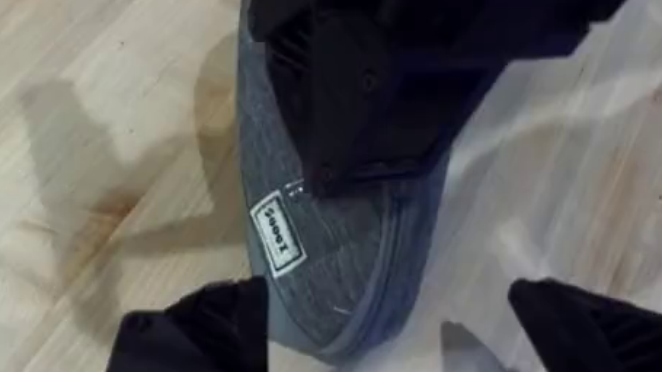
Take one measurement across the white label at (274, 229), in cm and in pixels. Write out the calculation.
True size ≈ 3.6 cm
Edges: (263, 200), (291, 268)
Apparent size = sqrt((291 - 263)^2 + (268 - 200)^2) = 74 px
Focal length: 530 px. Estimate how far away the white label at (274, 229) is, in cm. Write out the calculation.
Depth = focal length * true size / apparent size = 530 * 3.6 / 74 = 25.8 cm
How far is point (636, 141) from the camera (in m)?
0.335
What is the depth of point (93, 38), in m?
0.332
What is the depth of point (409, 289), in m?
0.235
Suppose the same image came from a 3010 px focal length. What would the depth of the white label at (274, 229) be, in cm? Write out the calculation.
Depth = focal length * true size / apparent size = 3010 * 3.6 / 74 = 146.4 cm
